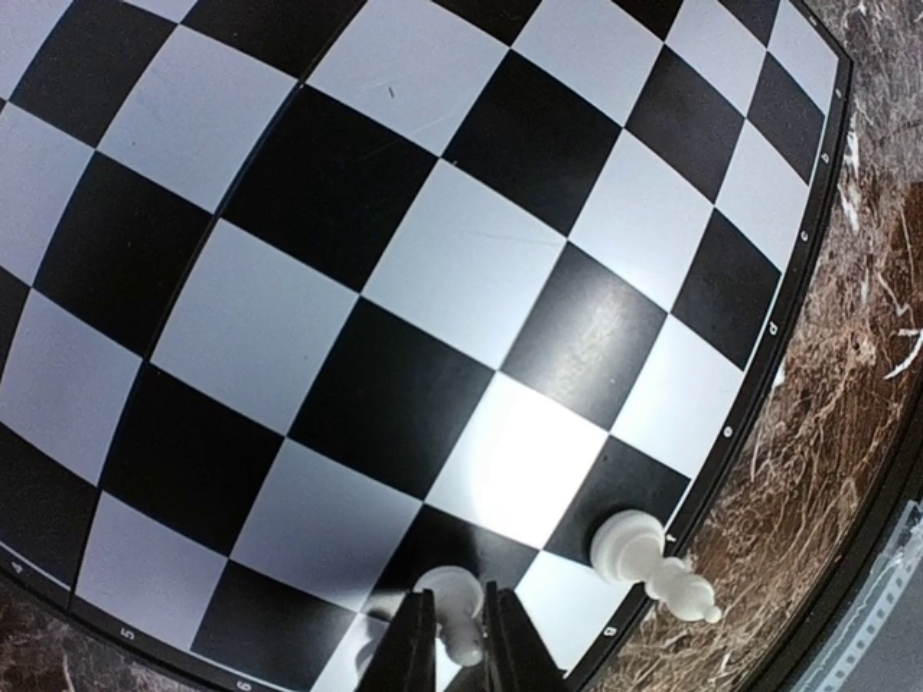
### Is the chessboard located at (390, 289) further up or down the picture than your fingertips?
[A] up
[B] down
[A] up

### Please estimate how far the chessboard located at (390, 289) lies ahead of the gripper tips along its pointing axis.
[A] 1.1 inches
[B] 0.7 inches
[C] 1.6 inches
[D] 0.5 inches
[A] 1.1 inches

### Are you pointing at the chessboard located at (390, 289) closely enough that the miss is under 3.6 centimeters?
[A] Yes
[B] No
[B] No

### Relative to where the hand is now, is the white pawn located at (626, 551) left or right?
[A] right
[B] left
[A] right

